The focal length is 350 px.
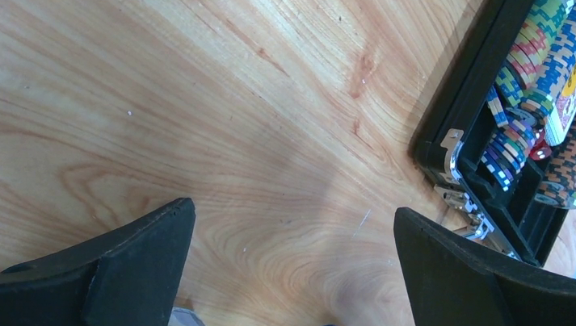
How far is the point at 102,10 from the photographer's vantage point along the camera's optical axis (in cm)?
11.8

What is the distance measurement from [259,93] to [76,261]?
105 mm

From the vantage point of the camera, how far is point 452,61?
0.25m

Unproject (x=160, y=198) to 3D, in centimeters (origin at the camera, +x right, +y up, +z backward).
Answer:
(-5.3, -1.5, -14.5)

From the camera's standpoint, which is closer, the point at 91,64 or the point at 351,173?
the point at 91,64

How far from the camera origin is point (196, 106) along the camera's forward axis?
14.5 cm

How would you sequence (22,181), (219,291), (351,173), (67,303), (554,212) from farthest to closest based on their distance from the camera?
(554,212) > (351,173) > (219,291) > (22,181) > (67,303)

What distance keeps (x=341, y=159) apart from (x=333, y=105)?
0.108ft

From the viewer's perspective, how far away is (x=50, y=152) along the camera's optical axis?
11.8cm

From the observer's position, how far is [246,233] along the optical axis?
0.17m

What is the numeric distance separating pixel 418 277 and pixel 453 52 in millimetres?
192

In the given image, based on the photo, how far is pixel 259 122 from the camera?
0.542 feet

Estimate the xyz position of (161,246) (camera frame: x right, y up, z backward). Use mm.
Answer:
(-42, -28, -116)

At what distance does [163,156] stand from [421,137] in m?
0.17

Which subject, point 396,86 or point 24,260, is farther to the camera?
point 396,86

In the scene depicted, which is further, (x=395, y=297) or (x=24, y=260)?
(x=395, y=297)

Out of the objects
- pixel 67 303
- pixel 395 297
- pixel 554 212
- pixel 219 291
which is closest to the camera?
pixel 67 303

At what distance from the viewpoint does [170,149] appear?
0.468 feet

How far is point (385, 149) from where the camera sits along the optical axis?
0.23m

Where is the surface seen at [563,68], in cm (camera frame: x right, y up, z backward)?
(20.9, 7.1, -25.9)

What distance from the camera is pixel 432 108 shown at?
24.9 centimetres

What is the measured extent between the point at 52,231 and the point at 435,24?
0.24m

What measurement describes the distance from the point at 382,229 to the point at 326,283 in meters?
0.06
